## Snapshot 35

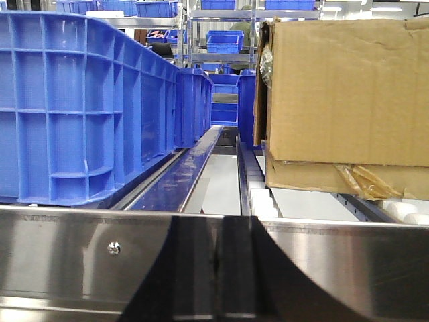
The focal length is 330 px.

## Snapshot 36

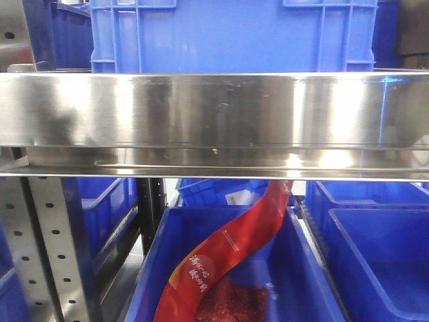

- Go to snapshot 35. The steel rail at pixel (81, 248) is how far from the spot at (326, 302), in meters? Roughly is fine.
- approximately 0.21m
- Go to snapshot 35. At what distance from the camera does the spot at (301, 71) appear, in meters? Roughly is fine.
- approximately 0.37m
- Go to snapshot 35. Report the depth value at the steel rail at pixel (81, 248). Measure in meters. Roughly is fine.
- approximately 0.24m
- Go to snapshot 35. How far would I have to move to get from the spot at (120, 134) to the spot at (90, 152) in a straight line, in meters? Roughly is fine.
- approximately 0.05m
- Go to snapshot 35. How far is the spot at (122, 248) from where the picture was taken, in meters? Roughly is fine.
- approximately 0.24m
